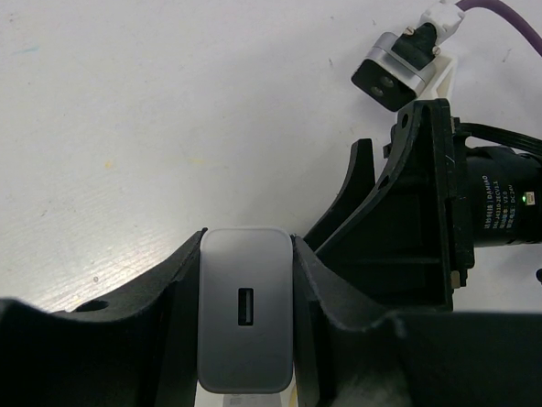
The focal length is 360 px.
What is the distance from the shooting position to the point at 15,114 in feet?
0.951

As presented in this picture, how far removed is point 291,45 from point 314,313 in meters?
0.305

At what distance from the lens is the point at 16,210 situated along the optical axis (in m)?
0.279

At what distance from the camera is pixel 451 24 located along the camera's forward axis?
0.209 meters

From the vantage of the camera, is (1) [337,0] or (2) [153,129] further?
(1) [337,0]

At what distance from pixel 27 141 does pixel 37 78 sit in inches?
2.21

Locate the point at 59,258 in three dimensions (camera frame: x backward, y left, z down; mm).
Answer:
(-277, 167, 43)

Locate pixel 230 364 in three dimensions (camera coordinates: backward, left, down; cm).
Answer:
(-11.0, 1.3, 4.9)

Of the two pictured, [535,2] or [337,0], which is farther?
[535,2]

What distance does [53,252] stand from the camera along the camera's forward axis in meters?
0.277

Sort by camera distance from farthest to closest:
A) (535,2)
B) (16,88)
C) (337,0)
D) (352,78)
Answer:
(535,2), (337,0), (16,88), (352,78)

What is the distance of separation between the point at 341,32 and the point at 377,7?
0.048m

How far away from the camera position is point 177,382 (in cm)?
9.1

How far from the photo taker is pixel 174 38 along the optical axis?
1.037ft

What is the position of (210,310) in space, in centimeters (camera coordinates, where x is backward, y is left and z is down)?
(-11.4, 1.9, 3.4)

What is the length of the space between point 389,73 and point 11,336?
0.776 ft

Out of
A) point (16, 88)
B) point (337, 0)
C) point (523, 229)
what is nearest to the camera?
point (523, 229)

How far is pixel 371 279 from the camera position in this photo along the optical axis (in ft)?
0.593

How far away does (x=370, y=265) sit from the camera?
180mm

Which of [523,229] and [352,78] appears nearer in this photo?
[523,229]

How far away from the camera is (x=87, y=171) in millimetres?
290

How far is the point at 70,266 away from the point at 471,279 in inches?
13.18

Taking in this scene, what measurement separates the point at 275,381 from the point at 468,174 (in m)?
0.154
